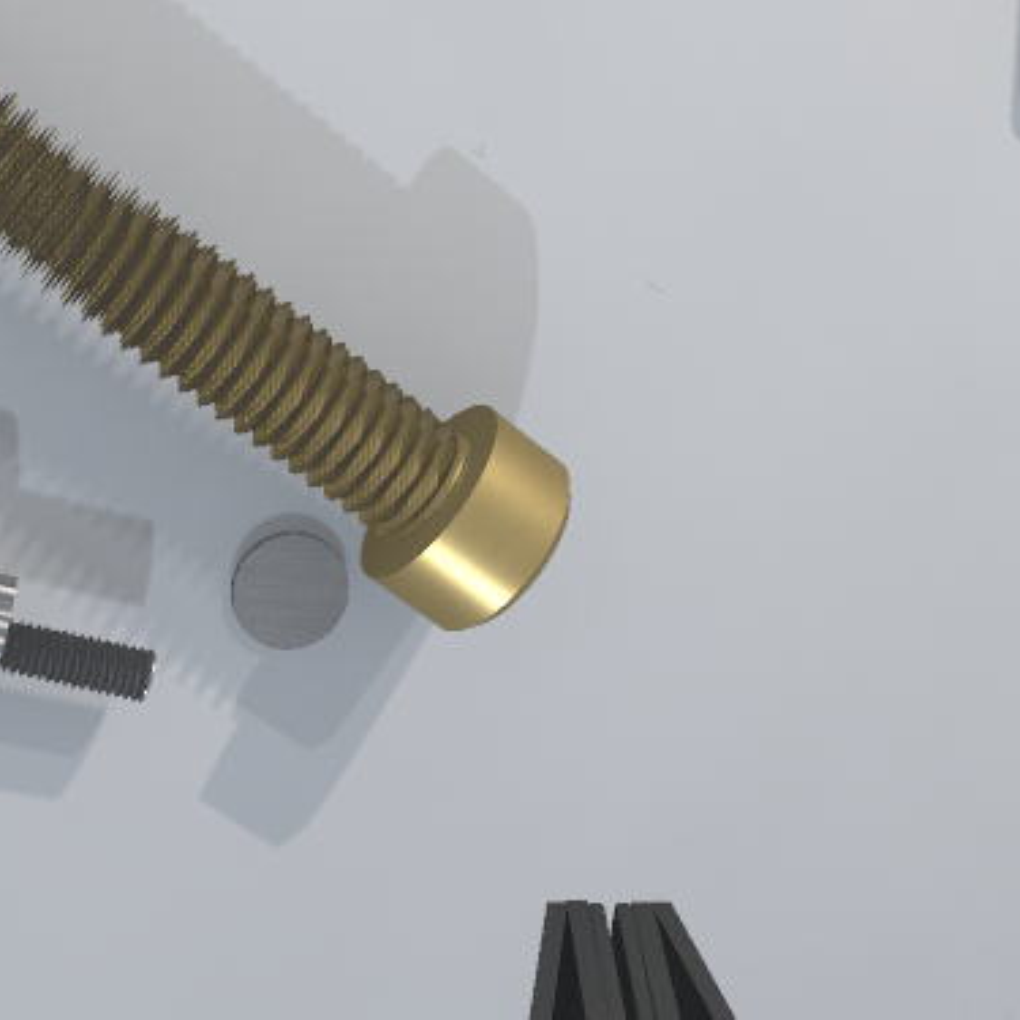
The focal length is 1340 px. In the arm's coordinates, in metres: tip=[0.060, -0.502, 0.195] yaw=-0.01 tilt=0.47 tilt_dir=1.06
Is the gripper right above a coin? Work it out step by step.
Coin: pixel (289, 591)
Spot straight below the gripper: (302, 580)
Offset right in the picture ≈ -0.002 m
Offset up in the picture ≈ -0.002 m
Picture right, in the arm's axes = (cos(yaw), sin(yaw)) = (cos(-0.01), sin(-0.01)) = (1.000, -0.010)
Picture up, in the arm's axes = (-sin(yaw), cos(yaw)) = (0.010, 1.000)
Move = offset right × picture right + offset up × picture up = -0.002 × (1.000, -0.010) + (-0.002) × (0.010, 1.000) = (-0.002, -0.002) m
Goal = tip + move = (0.060, -0.502) + (-0.002, -0.002) = (0.058, -0.504) m
Distance to move = √((-0.002)² + (-0.002)²) = 0.003 m
Lined up (within 0.02 m)? 0.003 < 0.02, so yes
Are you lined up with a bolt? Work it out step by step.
Bolt: pixel (28, 651)
Spot straight below the gripper: (302, 580)
Offset right in the picture ≈ -0.042 m
Offset up in the picture ≈ -0.005 m
Picture right, in the arm's axes = (cos(yaw), sin(yaw)) = (cos(-0.01), sin(-0.01)) = (1.000, -0.010)
Picture up, in the arm's axes = (-sin(yaw), cos(yaw)) = (0.010, 1.000)
Move = offset right × picture right + offset up × picture up = -0.042 × (1.000, -0.010) + (-0.005) × (0.010, 1.000) = (-0.042, -0.005) m
Goal = tip + move = (0.060, -0.502) + (-0.042, -0.005) = (0.018, -0.507) m
Distance to move = √((-0.042)² + (-0.005)²) = 0.042 m
Lined up (within 0.02 m)? 0.042 ≥ 0.02, so no
